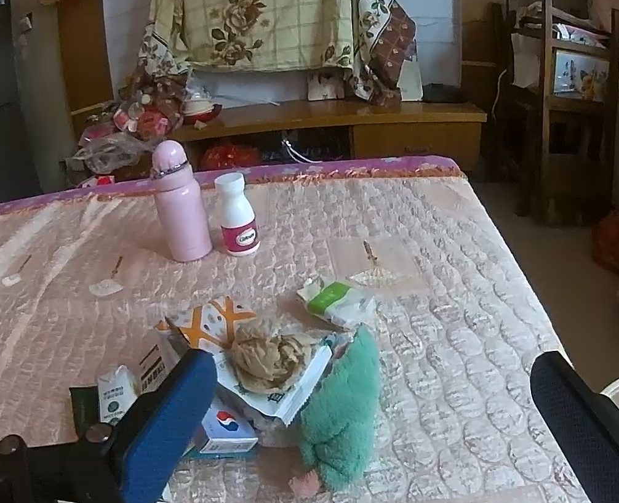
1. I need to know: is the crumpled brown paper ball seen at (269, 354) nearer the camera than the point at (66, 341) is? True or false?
True
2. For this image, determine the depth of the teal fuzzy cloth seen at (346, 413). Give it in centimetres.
About 23.0 centimetres.
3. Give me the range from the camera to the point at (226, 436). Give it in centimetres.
22.9 centimetres from the camera.
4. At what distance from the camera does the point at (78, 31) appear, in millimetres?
About 1462 millimetres.
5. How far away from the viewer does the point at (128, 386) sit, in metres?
The camera is 0.272 metres from the point at (128, 386).
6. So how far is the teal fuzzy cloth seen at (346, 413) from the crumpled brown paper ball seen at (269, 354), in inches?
Just about 2.5 inches.
